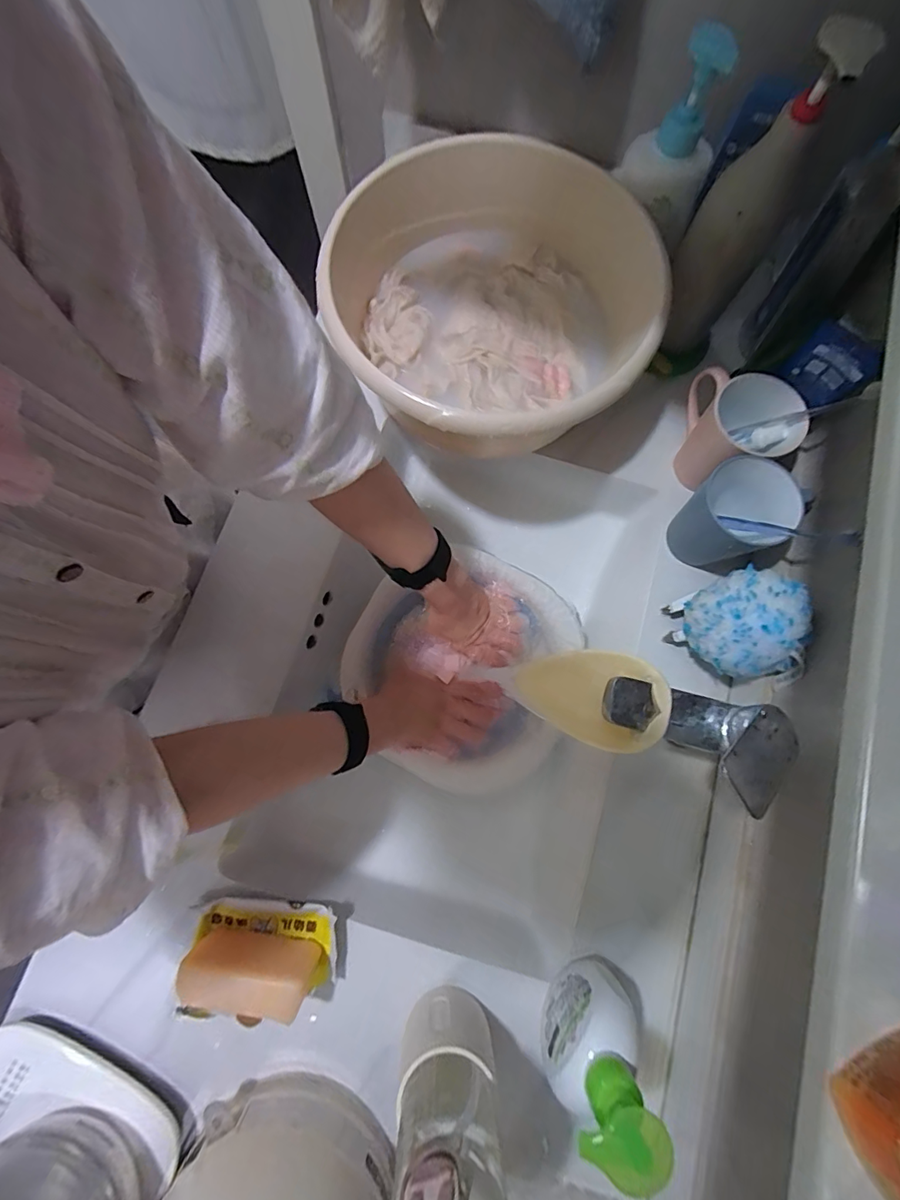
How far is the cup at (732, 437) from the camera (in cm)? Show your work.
Endpoints: (686, 428), (808, 428)
Physical span ≈ 13.4 cm
Span in the image = 808 - 686 = 122 px
Focal length ≈ 450 px
Distance = focal length · physical span / span in the image = 450 · 13.4 / 122 = 49.4 cm
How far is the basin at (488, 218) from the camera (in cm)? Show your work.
Endpoints: (317, 294), (670, 294)
Physical span ≈ 38.5 cm
Span in the image = 670 - 317 = 353 px
Distance = focal length · physical span / span in the image = 450 · 38.5 / 353 = 49.1 cm
